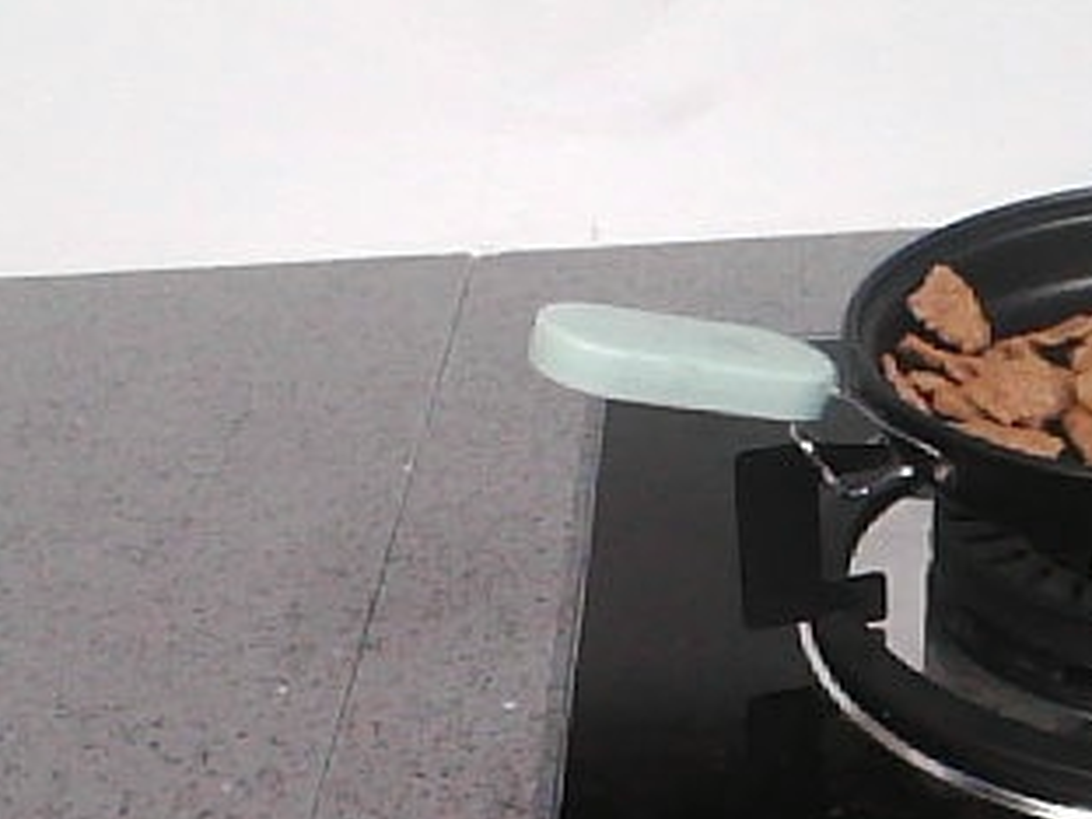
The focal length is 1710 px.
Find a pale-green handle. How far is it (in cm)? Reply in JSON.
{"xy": [621, 355], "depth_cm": 33.4}
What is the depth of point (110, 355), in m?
0.640
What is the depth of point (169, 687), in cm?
46.0
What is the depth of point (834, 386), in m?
0.352
